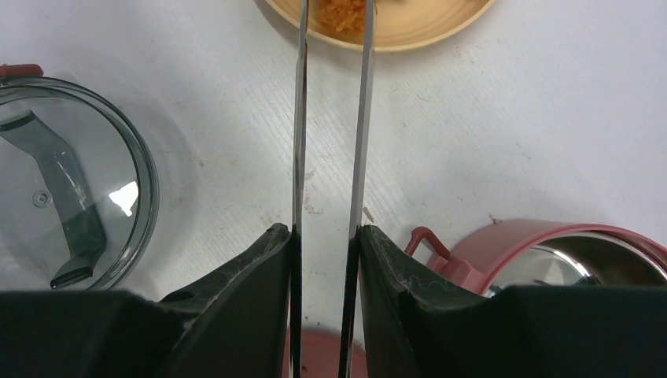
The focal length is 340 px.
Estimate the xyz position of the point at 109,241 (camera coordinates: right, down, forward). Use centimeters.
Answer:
(-15.5, 3.7, 23.7)

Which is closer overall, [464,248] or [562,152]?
[464,248]

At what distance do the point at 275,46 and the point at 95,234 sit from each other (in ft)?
0.607

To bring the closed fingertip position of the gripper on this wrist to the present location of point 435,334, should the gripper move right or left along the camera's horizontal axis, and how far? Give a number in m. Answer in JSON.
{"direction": "right", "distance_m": 0.018}

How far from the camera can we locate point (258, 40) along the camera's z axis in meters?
0.249

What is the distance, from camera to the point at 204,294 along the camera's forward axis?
0.240 feet

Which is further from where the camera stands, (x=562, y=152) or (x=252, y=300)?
(x=562, y=152)

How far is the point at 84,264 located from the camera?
0.213m

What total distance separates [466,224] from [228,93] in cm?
19.6

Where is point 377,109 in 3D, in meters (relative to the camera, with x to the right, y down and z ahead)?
(0.034, -0.057, 0.248)

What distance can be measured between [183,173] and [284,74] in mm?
102

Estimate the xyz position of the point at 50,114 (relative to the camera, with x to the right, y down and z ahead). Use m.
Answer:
(-0.182, -0.048, 0.219)

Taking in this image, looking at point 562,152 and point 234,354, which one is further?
point 562,152

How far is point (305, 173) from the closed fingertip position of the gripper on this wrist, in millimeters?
101

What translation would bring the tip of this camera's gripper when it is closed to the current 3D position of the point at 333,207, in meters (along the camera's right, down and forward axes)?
(0.004, -0.005, 0.095)

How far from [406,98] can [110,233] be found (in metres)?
0.231

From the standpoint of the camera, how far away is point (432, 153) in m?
0.247

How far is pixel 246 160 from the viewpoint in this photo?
0.803 feet

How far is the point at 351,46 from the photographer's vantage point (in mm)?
221

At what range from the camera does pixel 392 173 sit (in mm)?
246

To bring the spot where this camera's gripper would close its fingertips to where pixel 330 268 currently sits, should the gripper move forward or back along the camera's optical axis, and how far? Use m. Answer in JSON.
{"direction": "forward", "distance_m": 0.093}

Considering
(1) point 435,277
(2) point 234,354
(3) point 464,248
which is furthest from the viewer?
(3) point 464,248

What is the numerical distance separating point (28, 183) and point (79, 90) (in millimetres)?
89

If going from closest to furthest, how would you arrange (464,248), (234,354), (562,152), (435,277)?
(234,354), (435,277), (464,248), (562,152)

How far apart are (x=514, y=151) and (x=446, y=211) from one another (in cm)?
6.7

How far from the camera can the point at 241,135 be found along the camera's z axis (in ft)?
0.806

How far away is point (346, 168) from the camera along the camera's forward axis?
246 millimetres
